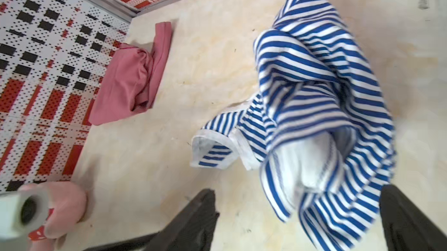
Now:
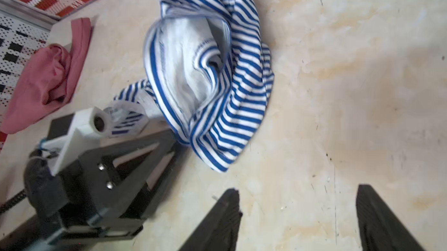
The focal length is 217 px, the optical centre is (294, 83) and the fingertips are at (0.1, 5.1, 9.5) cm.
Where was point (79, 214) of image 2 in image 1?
out of view
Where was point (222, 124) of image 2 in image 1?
[336, 206]
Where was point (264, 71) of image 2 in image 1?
[387, 150]
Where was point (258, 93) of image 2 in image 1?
[381, 176]
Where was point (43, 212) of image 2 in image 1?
out of view
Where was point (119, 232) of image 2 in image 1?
out of view
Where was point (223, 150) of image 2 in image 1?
[337, 237]
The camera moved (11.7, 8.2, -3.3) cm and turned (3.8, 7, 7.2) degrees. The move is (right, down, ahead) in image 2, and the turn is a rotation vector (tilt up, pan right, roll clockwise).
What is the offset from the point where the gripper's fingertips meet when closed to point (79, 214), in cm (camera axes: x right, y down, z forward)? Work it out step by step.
Match in image 1: out of view, so can't triangulate
Depth by eye ≈ 18.5 cm
Right of the camera ≈ -18.4 cm
Down from the camera ≈ 10.5 cm
From the fingertips = (right, down, depth) - fingertips = (-18.4, 10.5, 18.5) - (0.1, 5.1, 9.5) = (-18.5, 5.4, 9.0) cm
Would the fingertips close on that exact spot? no
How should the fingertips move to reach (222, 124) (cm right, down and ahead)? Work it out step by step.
Match in image 1: (336, 206)
Lens distortion: small
With the camera's turn undone = (336, 206) rotated by (-3.8, -7, -7.2) degrees = (326, 218)
Disparity in x = 326 - 222 = 104 px
Pixels from centre = 326 - 294 = 32 px
Depth = (focal length * move right - pixels from centre * move ahead) / disparity = (217 * 11.7 - 32 * (-3.3)) / 104 = (2538.9 - (-105.6)) / 104 = 2644.5 / 104 = 25.4 cm
Right of the camera ≈ -8.5 cm
Down from the camera ≈ 4.5 cm
From the fingertips = (right, down, depth) - fingertips = (-8.5, 4.5, 25.4) - (0.1, 5.1, 9.5) = (-8.6, -0.6, 15.9) cm
Would the fingertips close on that exact spot? no
